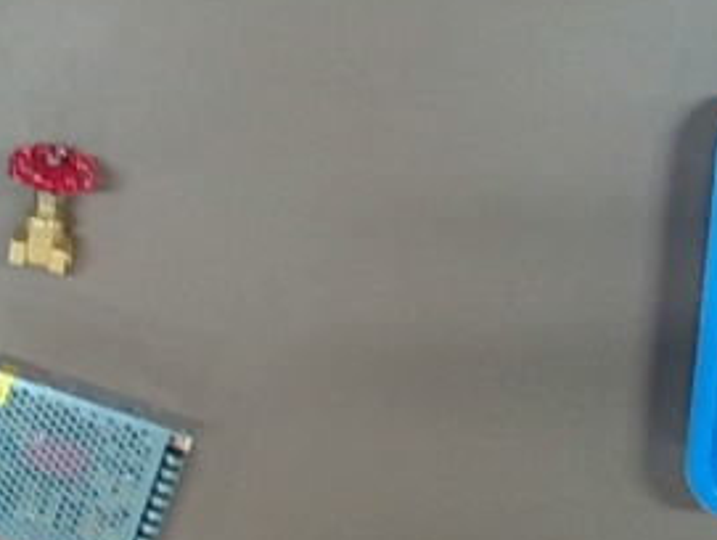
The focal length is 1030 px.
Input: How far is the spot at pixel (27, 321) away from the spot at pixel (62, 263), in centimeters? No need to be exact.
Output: 5 centimeters
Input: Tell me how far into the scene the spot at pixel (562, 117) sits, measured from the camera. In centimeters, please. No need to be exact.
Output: 64 centimeters
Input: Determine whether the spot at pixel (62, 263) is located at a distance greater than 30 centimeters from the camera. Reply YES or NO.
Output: YES
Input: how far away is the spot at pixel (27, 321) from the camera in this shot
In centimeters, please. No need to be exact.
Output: 61 centimeters
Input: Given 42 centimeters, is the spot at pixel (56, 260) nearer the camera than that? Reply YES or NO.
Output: NO
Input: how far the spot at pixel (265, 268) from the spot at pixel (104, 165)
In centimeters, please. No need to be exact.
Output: 12 centimeters
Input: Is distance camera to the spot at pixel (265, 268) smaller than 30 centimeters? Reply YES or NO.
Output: NO
